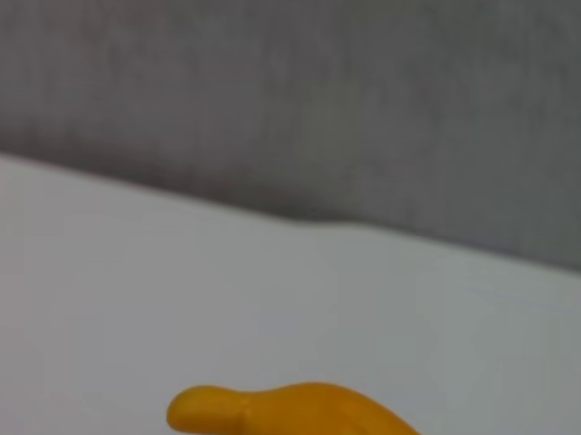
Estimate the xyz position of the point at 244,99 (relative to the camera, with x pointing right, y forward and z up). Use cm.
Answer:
(-3.5, 55.1, 8.8)

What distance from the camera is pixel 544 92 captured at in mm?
486

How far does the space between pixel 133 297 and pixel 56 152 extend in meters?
0.214

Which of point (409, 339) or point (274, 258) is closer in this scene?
point (409, 339)

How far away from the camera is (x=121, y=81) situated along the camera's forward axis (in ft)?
1.899

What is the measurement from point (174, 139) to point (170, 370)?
0.225 meters

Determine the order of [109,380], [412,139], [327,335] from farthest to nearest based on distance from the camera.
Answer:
[412,139]
[327,335]
[109,380]

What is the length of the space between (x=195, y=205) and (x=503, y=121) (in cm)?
24.2

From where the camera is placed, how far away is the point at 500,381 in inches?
17.40

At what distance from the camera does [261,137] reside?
55.9cm

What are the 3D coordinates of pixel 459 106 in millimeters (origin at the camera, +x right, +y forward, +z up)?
(114, 505, 75)

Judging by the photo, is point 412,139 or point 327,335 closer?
point 327,335

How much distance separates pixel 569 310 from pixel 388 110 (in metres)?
0.182

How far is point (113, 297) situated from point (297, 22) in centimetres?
22.7

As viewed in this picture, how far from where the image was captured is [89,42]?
22.59 inches

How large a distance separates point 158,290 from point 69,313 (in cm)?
5.9

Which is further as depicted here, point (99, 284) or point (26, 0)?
point (26, 0)

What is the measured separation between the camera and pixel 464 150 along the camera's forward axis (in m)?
0.515

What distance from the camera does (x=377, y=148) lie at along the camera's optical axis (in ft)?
1.752

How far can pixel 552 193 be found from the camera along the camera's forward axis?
0.509 m

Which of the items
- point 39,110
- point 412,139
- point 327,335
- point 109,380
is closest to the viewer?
point 109,380

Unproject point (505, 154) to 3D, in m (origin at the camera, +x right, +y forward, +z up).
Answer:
(0.145, 0.508, 0.043)

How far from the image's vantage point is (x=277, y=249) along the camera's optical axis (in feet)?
1.785
